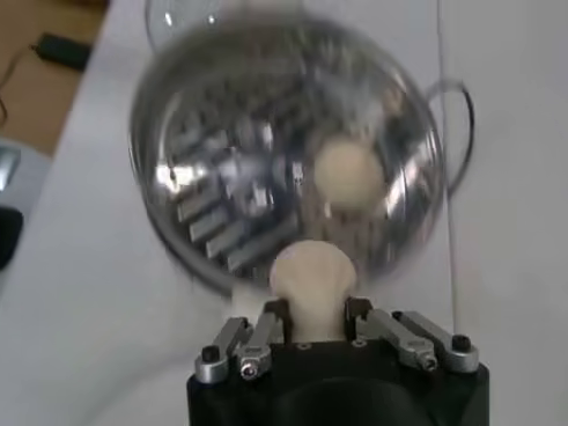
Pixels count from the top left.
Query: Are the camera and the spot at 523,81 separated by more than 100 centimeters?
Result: no
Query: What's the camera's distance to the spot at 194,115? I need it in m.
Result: 0.417 meters
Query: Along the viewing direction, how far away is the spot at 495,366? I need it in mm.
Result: 523 millimeters
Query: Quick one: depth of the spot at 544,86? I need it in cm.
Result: 74.1 centimeters
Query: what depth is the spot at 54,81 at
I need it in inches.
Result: 56.2 inches
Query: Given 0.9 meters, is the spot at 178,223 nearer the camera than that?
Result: yes
